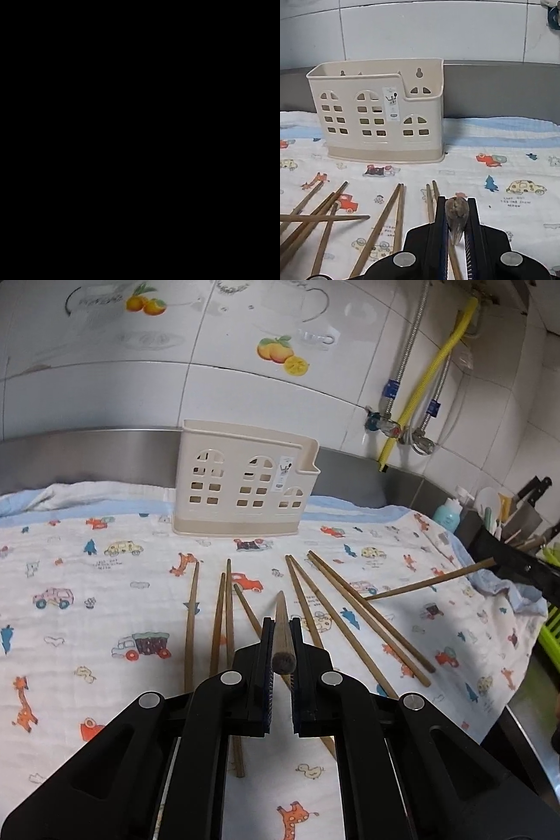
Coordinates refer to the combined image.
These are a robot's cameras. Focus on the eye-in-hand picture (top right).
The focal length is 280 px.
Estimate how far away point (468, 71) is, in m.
0.476
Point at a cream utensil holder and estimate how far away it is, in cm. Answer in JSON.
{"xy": [376, 109], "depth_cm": 37.0}
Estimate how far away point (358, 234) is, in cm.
30.1
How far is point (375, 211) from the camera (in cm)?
33.3
